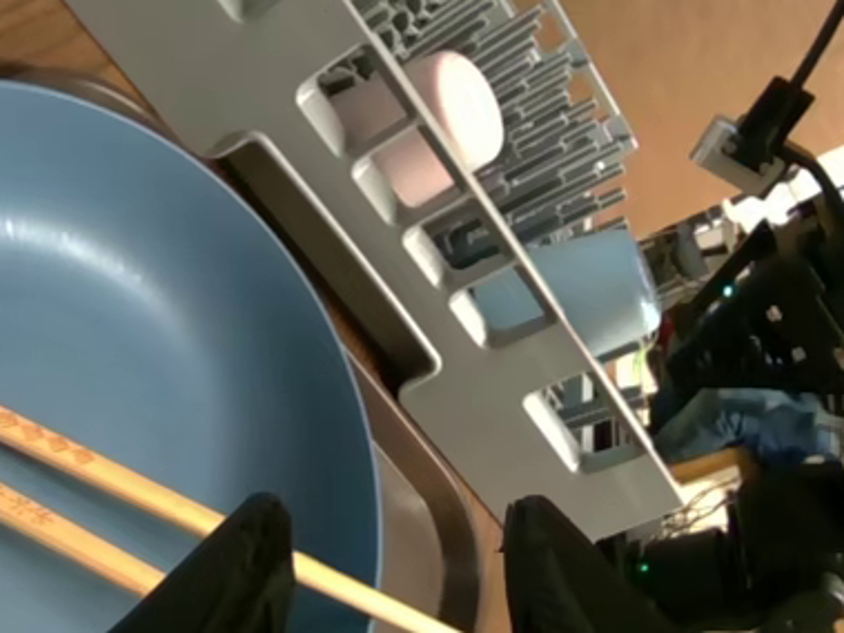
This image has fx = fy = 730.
Q: Would the gripper have to move left or right to meet the dishwasher rack @ (228,50)?
A) right
B) left
A: B
Q: What distance is the dishwasher rack @ (228,50) from the camera at?
A) 29.7 cm
B) 5.0 cm
C) 16.4 cm
D) 9.0 cm
A: A
Q: Vertical offset of the dishwasher rack @ (228,50) w.r.t. gripper axis, tool frame.
A) up 2.5 cm
B) down 2.5 cm
A: A
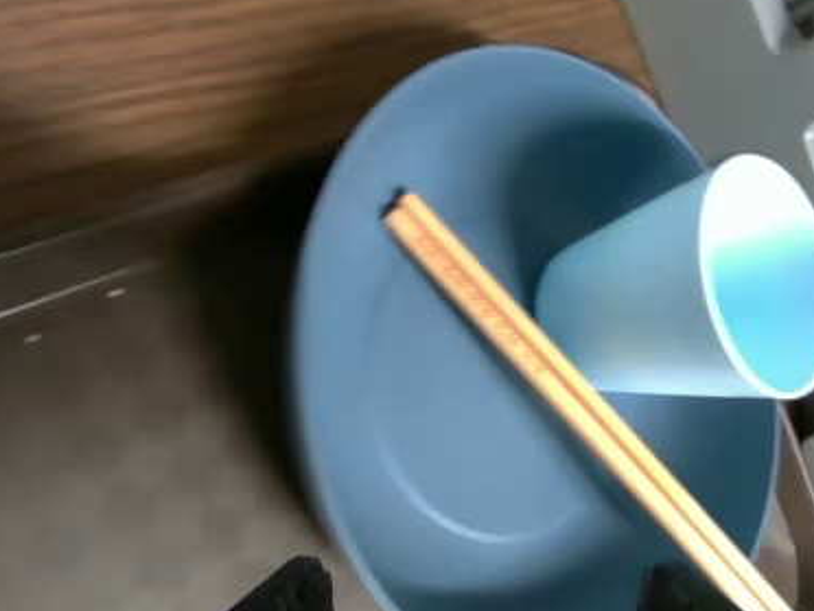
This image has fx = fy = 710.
Q: Would the gripper have to move left or right to meet the light blue cup @ (690,296)?
A) left
B) right
A: B
Q: What distance is the light blue cup @ (690,296) from the camera at?
A) 50.5 cm
B) 31.9 cm
C) 80.1 cm
D) 20.1 cm
A: D
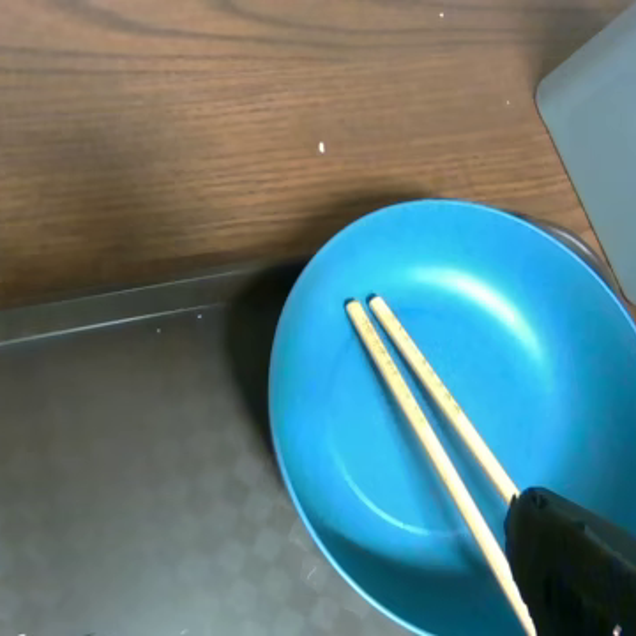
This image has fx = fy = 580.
Q: Would the gripper have to move left or right to meet the brown tray @ (68,408)?
A) right
B) left
A: B
Q: What distance is the brown tray @ (68,408) from the camera at?
A) 42.4 cm
B) 26.2 cm
A: B
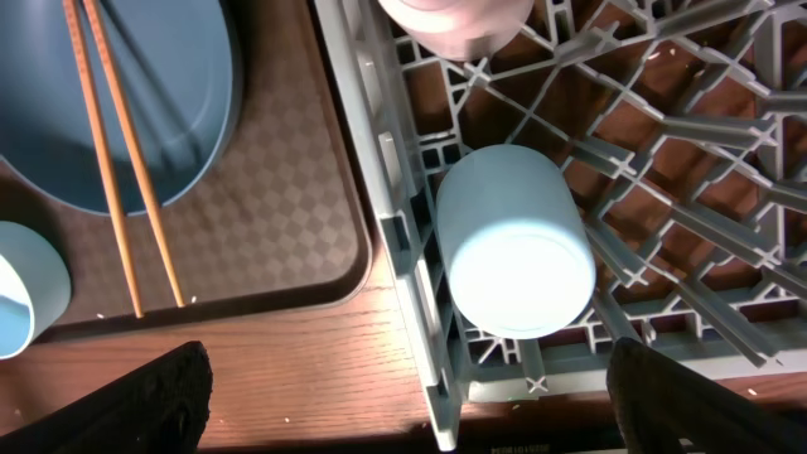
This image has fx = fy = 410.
Q: Would the gripper have to move left or right to meet the brown tray @ (267,235)?
A) right
B) left
A: B
Q: What distance is the light blue cup @ (513,245) from the camera at?
A) 17.8 cm
B) 27.1 cm
A: A
